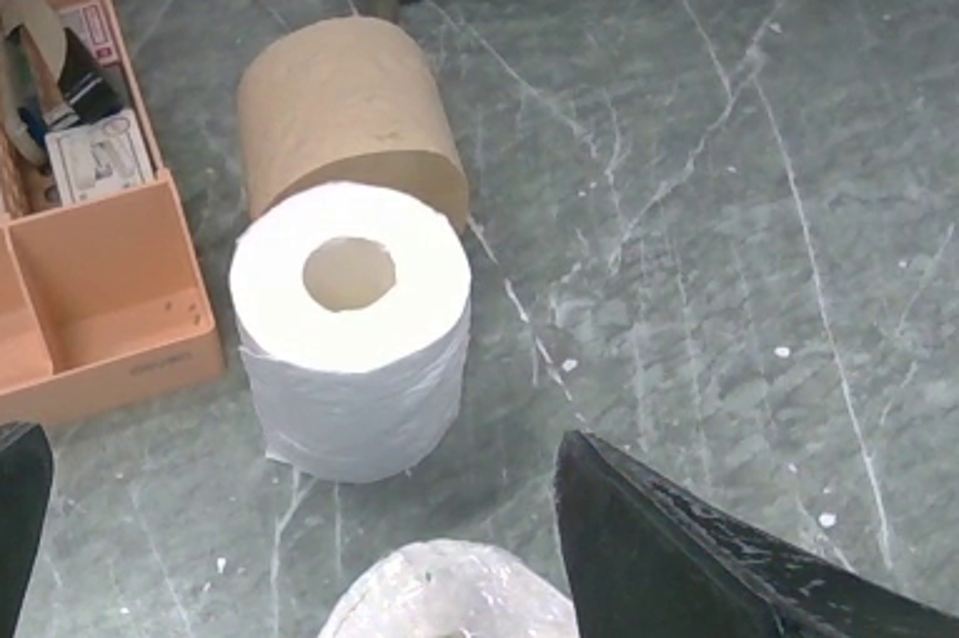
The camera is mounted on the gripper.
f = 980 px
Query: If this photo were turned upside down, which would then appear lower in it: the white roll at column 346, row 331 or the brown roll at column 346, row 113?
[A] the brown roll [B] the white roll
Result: [A]
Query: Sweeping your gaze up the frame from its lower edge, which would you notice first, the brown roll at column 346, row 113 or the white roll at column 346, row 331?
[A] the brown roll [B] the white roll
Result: [B]
